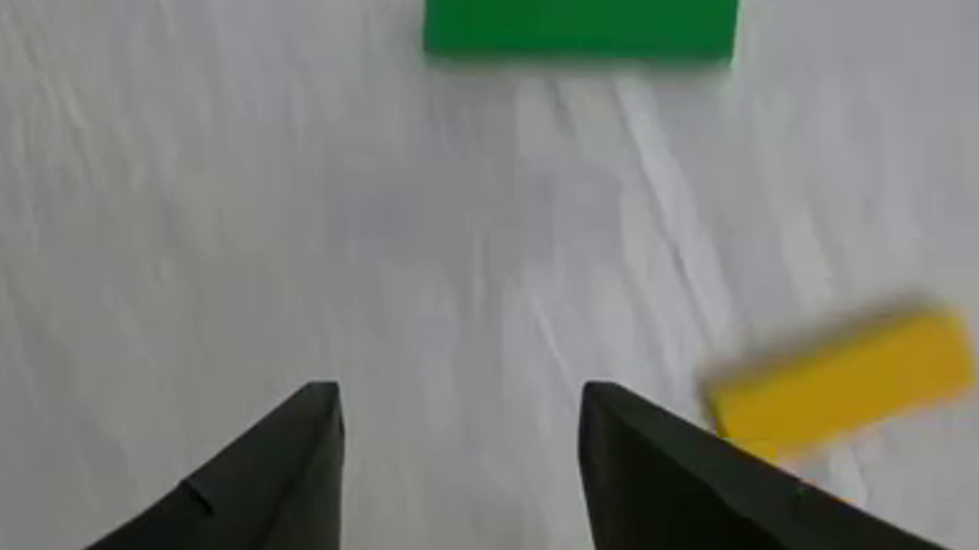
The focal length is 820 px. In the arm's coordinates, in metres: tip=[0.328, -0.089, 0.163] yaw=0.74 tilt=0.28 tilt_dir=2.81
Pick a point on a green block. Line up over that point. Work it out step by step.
Green block: pixel (573, 8)
Where the gripper would land: (476, 289)
Gap right in the picture ≈ 0.027 m
Gap up in the picture ≈ 0.086 m
Picture right, in the arm's axes = (cos(yaw), sin(yaw)) = (cos(0.74), sin(0.74)) = (0.738, 0.674)
Picture up, in the arm's axes = (-sin(yaw), cos(yaw)) = (-0.674, 0.738)
Move = gap right × picture right + gap up × picture up = 0.027 × (0.738, 0.674) + 0.086 × (-0.674, 0.738) = (-0.038, 0.082) m
Goal = tip + move = (0.328, -0.089) + (-0.038, 0.082) = (0.290, -0.007) m
Distance to move = √((-0.038)² + 0.082²) = 0.090 m
Lined up already (within 0.02 m)? 0.090 ≥ 0.02, so no
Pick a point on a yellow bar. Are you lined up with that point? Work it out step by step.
Yellow bar: pixel (902, 366)
Where the gripper would land: (476, 289)
Gap right in the picture ≈ 0.130 m
Gap up in the picture ≈ -0.021 m
Picture right, in the arm's axes = (cos(yaw), sin(yaw)) = (cos(0.74), sin(0.74)) = (0.738, 0.674)
Picture up, in the arm's axes = (-sin(yaw), cos(yaw)) = (-0.674, 0.738)
Move = gap right × picture right + gap up × picture up = 0.130 × (0.738, 0.674) + (-0.021) × (-0.674, 0.738) = (0.110, 0.072) m
Goal = tip + move = (0.328, -0.089) + (0.110, 0.072) = (0.438, -0.017) m
Distance to move = √(0.110² + 0.072²) = 0.131 m
Lined up (within 0.02 m)? 0.131 ≥ 0.02, so no
